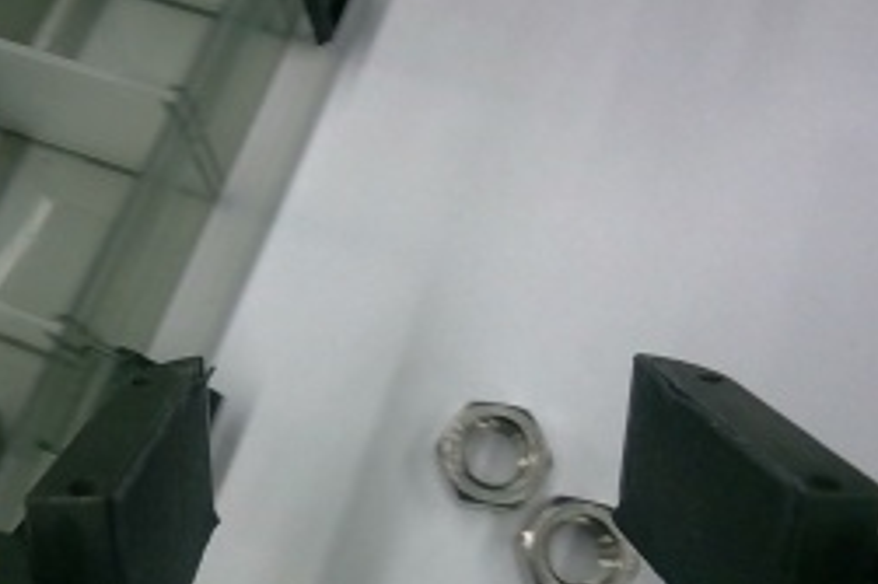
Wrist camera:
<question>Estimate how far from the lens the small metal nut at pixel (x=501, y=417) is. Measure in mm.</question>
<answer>Roughly 156 millimetres.</answer>
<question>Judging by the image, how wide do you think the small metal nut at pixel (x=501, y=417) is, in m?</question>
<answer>Roughly 0.023 metres.</answer>
